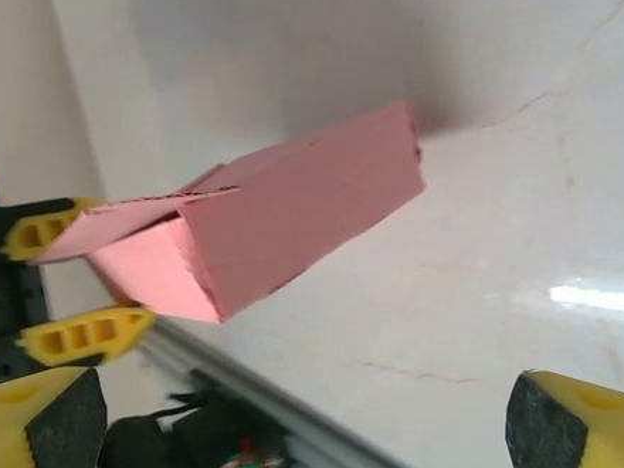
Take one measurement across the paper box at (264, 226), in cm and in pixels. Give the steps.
Real size ≈ 15.2 cm
Opposite edges: (109, 281), (421, 172)
Size in pixels = √((421 - 109)² + (281 - 172)²) = 330 px
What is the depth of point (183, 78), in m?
0.47
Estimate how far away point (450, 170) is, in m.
0.26
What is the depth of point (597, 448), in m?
0.07
